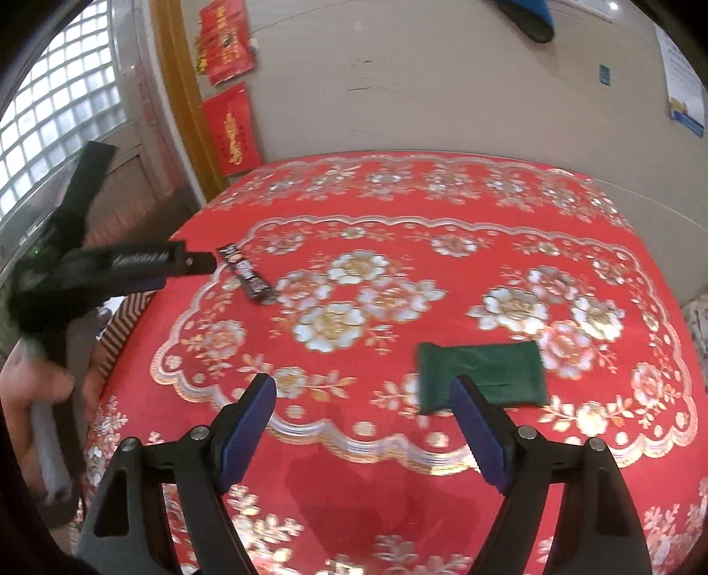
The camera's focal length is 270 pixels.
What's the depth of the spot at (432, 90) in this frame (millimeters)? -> Looks like 424 mm.
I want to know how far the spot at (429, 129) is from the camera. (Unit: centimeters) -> I'd say 49.5 cm.
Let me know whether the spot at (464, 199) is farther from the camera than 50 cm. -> No.
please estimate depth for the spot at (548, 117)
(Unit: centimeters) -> Depth: 37.0 cm.
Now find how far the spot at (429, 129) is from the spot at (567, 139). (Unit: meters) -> Roughly 0.323 m.
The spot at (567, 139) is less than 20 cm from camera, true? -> No.
